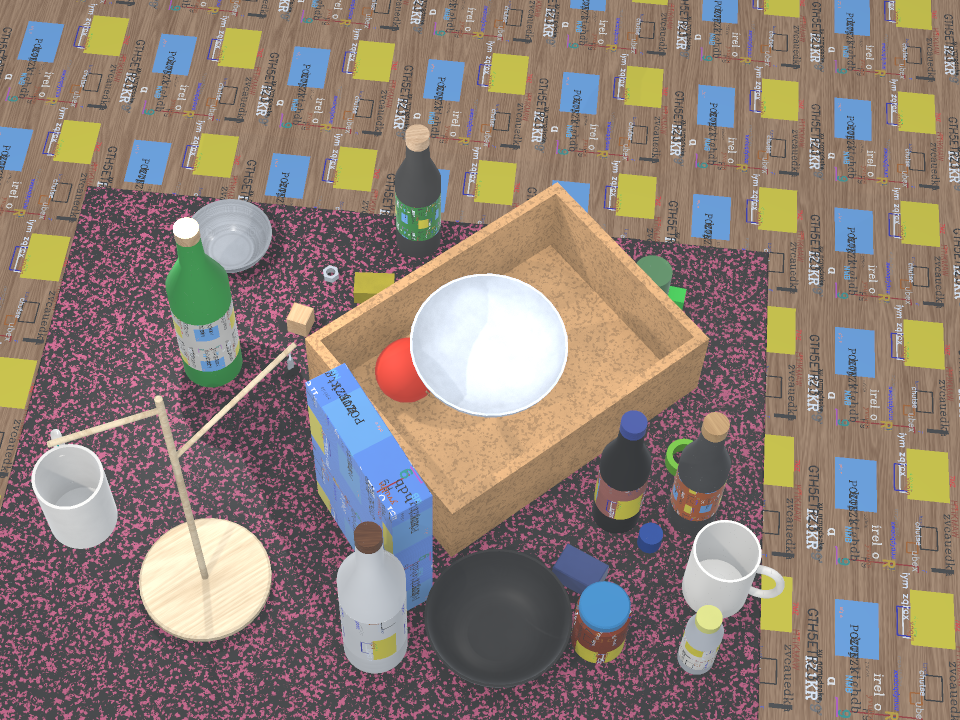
Of the pair the bottle at pixel [701, 640] and the block at pixel [677, 296], the one farther out is the block.
Of the pair the mug at pixel [725, 561] and pixel [785, 392], the one farther out is pixel [785, 392].
Of the pair pixel [691, 334] and pixel [666, 2], the one farther out is pixel [666, 2].
Of the pair pixel [395, 400] and pixel [827, 688], the one farther out is pixel [827, 688].
Of the pair pixel [177, 333] and pixel [664, 227], the one farther out is pixel [664, 227].
In the real scene, the bottle at pixel [701, 640] and pixel [785, 392] are separated by 1.16 meters, point to point.
